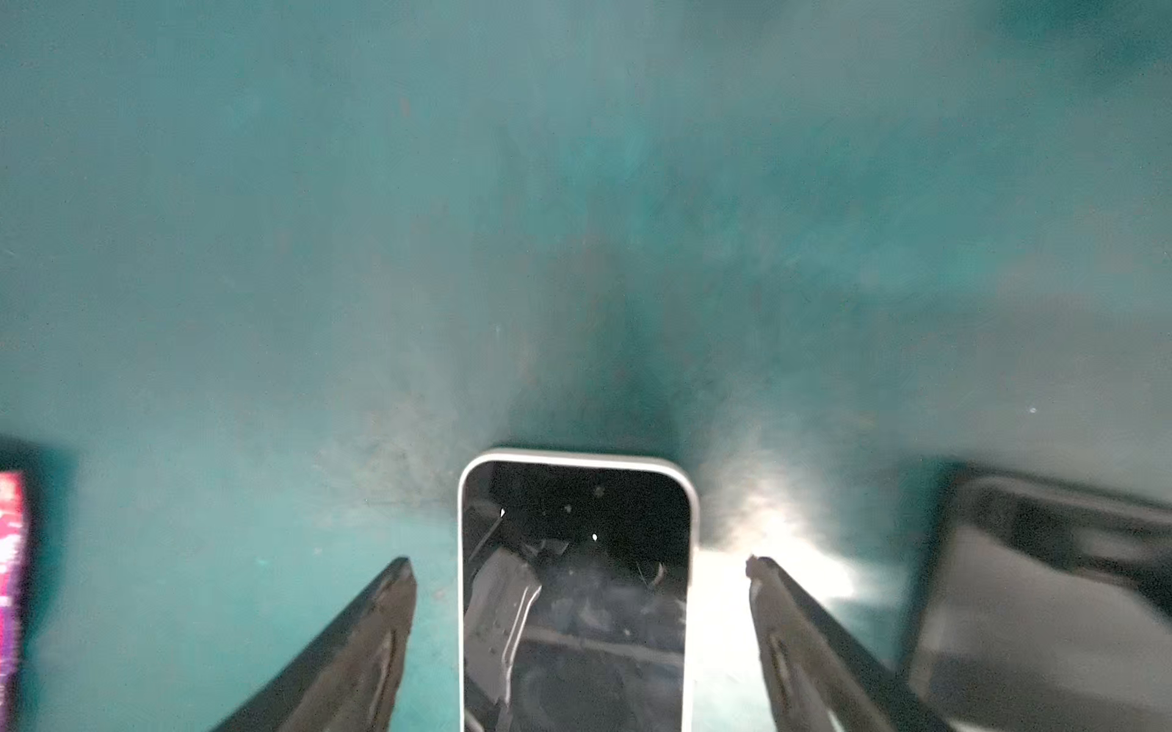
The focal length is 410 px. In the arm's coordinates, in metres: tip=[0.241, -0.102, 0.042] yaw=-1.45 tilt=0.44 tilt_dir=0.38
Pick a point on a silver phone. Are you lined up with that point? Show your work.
Silver phone: at (575, 527)
Where the gripper would land: (587, 523)
Gap right in the image ≈ -0.003 m
Gap up in the image ≈ -0.002 m
Image right, in the arm's axes = (cos(yaw), sin(yaw)) = (cos(-1.45), sin(-1.45)) = (0.121, -0.993)
Image up, in the arm's axes = (-sin(yaw), cos(yaw)) = (0.993, 0.121)
Move = gap right * image right + gap up * image up = -0.003 * (0.121, -0.993) + (-0.002) * (0.993, 0.121) = (-0.002, 0.003) m
New position = tip + move = (0.241, -0.102) + (-0.002, 0.003) = (0.239, -0.099) m
Distance to move = sqrt((-0.002)^2 + 0.003^2) = 0.004 m
Lined up (within 0.02 m)? 0.004 < 0.02, so yes
